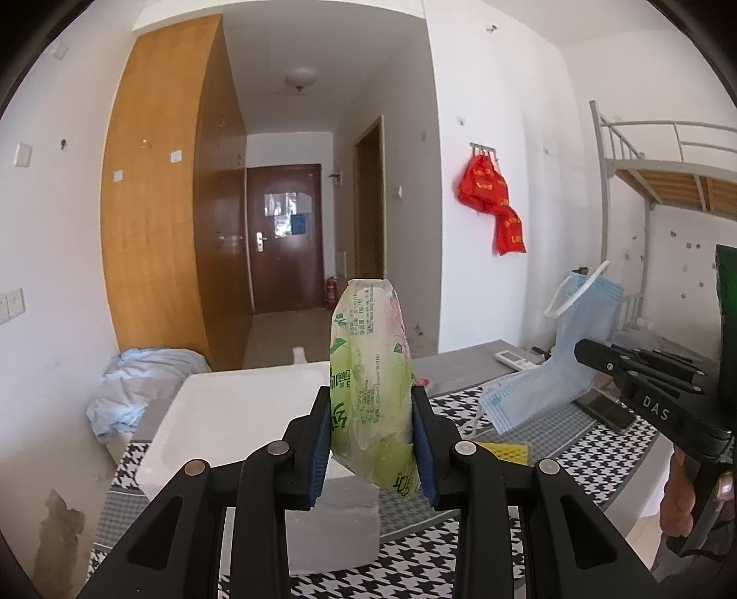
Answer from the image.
> the depth at the spot at (382, 514) in millimeters? Roughly is fine.
279mm
> the depth at the white foam box located at (240, 415) in millimeters? Roughly is fine.
219mm
> the depth at the green flowered tissue pack located at (371, 368) in millimeters? Roughly is fine.
103mm
